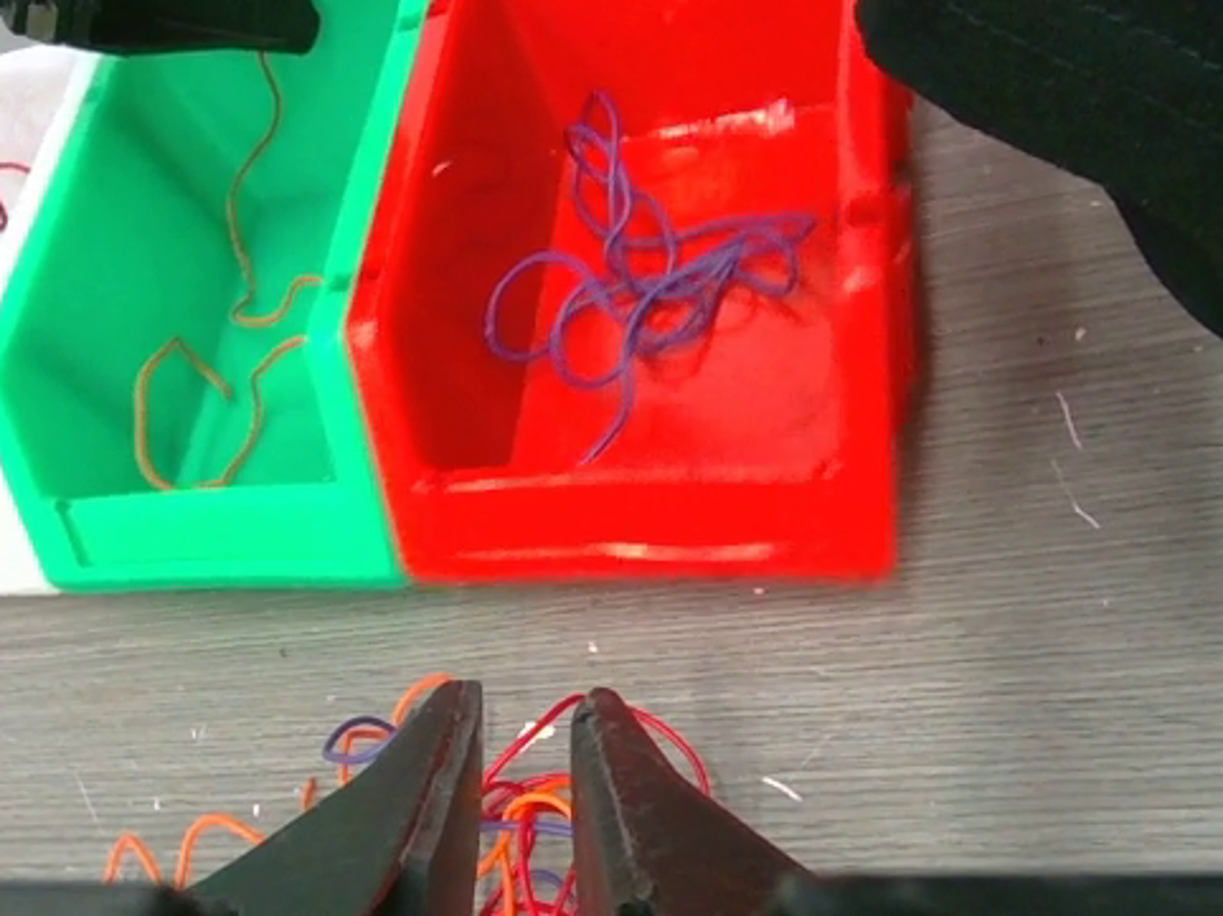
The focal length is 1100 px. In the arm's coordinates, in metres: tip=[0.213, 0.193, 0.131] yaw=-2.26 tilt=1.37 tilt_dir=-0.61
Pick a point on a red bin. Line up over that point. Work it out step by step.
Red bin: pixel (739, 483)
Going straight down, the gripper lands at: (732, 889)
Gap right in the image ≈ 0.020 m
Gap up in the image ≈ 0.073 m
Image right, in the arm's axes = (cos(yaw), sin(yaw)) = (cos(-2.26), sin(-2.26)) = (-0.636, -0.772)
Image up, in the arm's axes = (-sin(yaw), cos(yaw)) = (0.772, -0.636)
Move = gap right * image right + gap up * image up = 0.020 * (-0.636, -0.772) + 0.073 * (0.772, -0.636) = (0.044, -0.062) m
New position = tip + move = (0.213, 0.193) + (0.044, -0.062) = (0.257, 0.131) m
Distance to move = sqrt(0.044^2 + (-0.062)^2) = 0.076 m
Lined up to begin with (within 0.02 m)? 0.076 >= 0.02, so no
